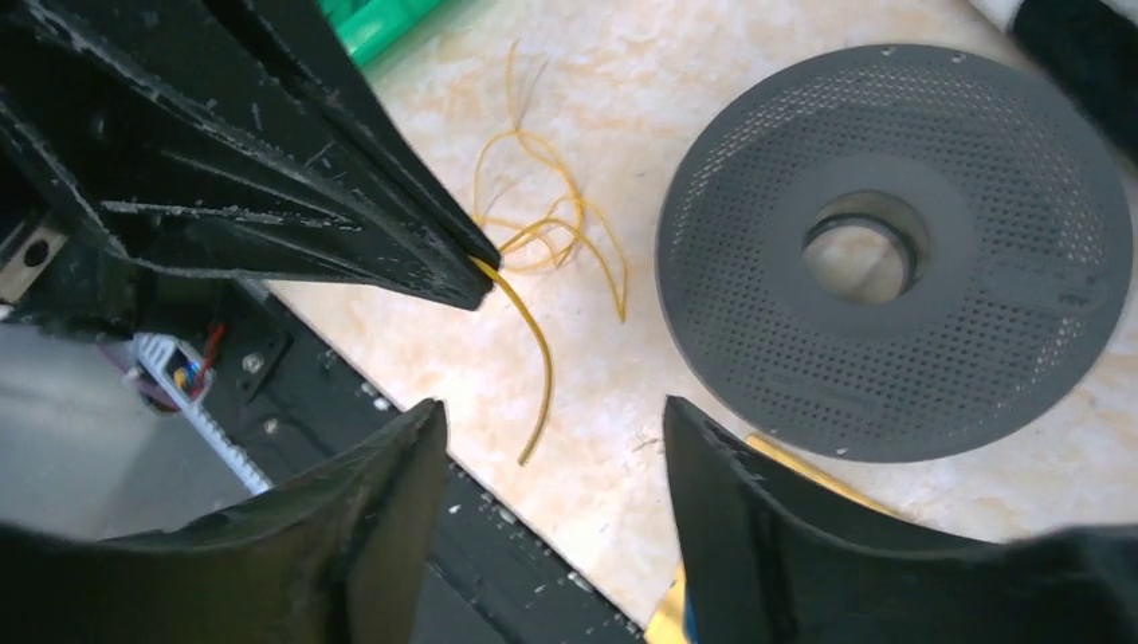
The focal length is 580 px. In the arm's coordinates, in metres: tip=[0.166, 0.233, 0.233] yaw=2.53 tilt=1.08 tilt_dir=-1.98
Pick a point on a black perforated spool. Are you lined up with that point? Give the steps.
Black perforated spool: pixel (906, 379)
Going straight down, the gripper lands at: (683, 419)
Gap right in the image ≈ 0.109 m
Gap up in the image ≈ 0.017 m
Image right, in the arm's axes = (cos(yaw), sin(yaw)) = (cos(2.53), sin(2.53)) = (-0.819, 0.574)
Image up, in the arm's axes = (-sin(yaw), cos(yaw)) = (-0.574, -0.819)
Move = gap right × image right + gap up × image up = 0.109 × (-0.819, 0.574) + 0.017 × (-0.574, -0.819) = (-0.099, 0.049) m
Target = tip + move = (0.166, 0.233) + (-0.099, 0.049) = (0.067, 0.282) m
Length of the move = √((-0.099)² + 0.049²) = 0.110 m
Lined up (within 0.02 m)? 0.110 ≥ 0.02, so no
